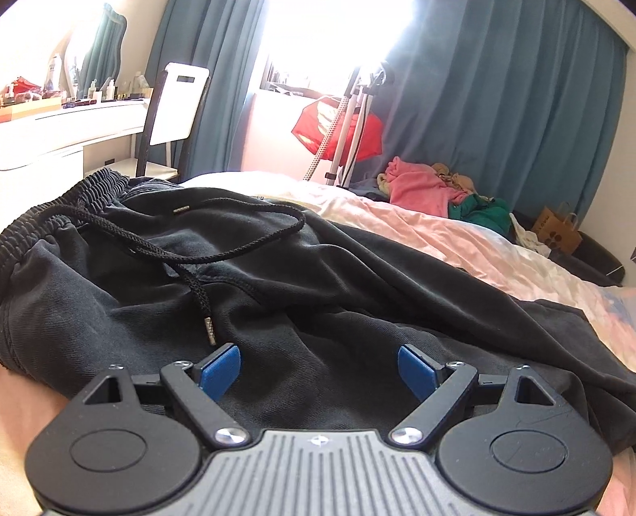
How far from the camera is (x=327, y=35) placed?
4.903ft

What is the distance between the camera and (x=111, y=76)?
1.17 m

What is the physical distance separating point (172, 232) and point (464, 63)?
1.80m

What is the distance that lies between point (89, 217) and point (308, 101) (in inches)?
64.82

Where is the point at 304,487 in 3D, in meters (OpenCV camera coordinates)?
(-0.002, 0.041, 0.042)

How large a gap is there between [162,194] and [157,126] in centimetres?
99.5

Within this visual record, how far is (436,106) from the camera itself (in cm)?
146.5

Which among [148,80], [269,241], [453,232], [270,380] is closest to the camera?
[270,380]

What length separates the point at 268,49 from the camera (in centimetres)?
153.6

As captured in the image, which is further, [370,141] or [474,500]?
[370,141]

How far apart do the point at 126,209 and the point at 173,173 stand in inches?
50.07

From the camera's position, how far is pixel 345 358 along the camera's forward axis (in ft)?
0.80

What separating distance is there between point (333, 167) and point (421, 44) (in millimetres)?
938

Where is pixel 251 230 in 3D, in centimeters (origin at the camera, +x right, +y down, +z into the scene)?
(-7.1, -3.0, 31.4)

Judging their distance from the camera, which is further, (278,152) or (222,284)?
(278,152)

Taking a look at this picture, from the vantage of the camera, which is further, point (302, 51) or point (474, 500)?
point (302, 51)

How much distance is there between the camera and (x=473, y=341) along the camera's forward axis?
26.9cm

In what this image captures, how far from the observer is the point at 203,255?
0.954 feet

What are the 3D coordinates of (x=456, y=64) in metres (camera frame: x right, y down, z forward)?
(0.781, -1.125, 1.338)

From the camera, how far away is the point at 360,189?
1591 mm

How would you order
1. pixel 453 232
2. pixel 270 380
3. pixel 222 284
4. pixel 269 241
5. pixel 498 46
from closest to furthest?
1. pixel 270 380
2. pixel 222 284
3. pixel 269 241
4. pixel 453 232
5. pixel 498 46

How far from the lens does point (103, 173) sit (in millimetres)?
324

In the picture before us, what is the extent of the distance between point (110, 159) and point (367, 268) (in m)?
1.89
